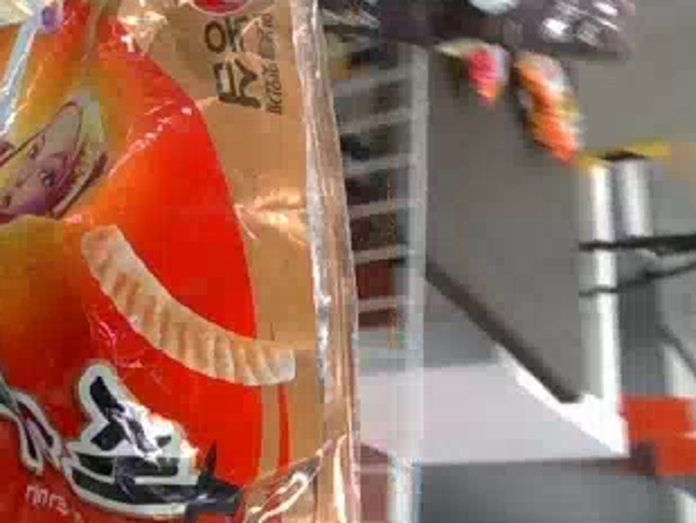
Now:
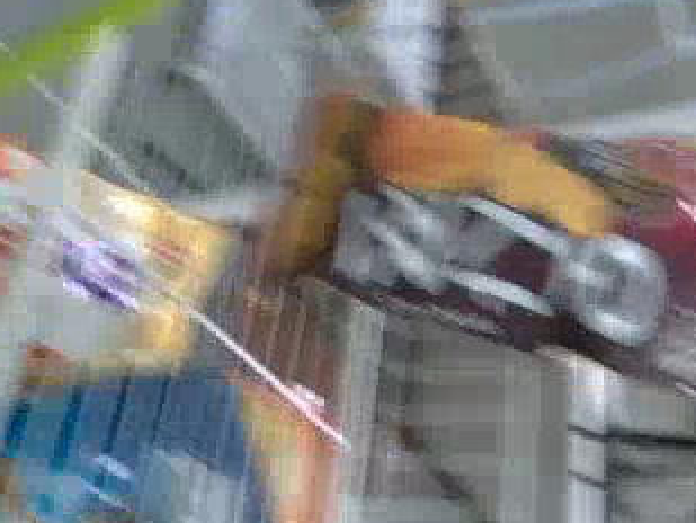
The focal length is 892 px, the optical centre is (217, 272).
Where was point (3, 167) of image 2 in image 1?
out of view
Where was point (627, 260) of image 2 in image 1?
out of view
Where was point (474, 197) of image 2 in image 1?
out of view
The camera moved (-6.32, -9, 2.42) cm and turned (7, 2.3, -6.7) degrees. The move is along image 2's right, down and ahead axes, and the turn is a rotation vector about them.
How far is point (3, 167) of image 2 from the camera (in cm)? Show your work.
Same point in image 1: out of view, so can't triangulate
Depth by eye ≈ 58.3 cm
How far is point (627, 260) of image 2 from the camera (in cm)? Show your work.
Same point in image 1: out of view, so can't triangulate
Depth by eye ≈ 42.9 cm
